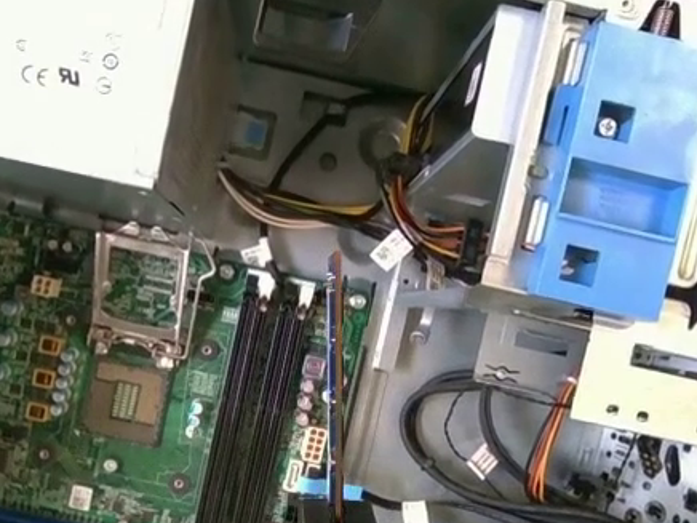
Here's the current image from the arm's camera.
estimated width of the empty processor socket = 0.040 metres.
the blue drive caddy physical width = 0.045 metres.
line length the blue drive caddy at pixel (627, 168) to the empty processor socket at pixel (143, 381) = 0.246 metres.
the empty processor socket z-depth = 0.339 metres.
the blue drive caddy length = 0.081 metres.
the blue drive caddy z-depth = 0.186 metres.
